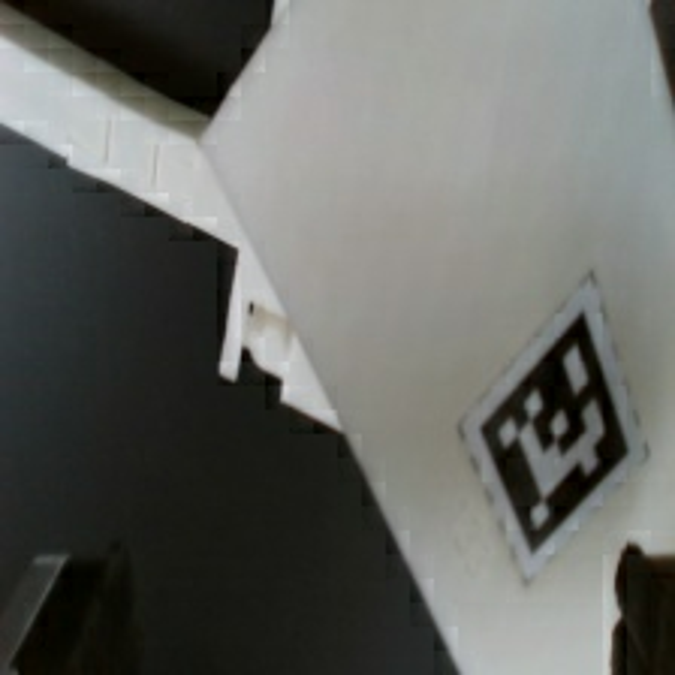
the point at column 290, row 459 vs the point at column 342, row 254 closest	The point at column 342, row 254
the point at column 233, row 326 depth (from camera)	11 cm
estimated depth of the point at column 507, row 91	7 cm
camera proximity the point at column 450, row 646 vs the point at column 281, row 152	The point at column 281, row 152
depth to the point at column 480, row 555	9 cm
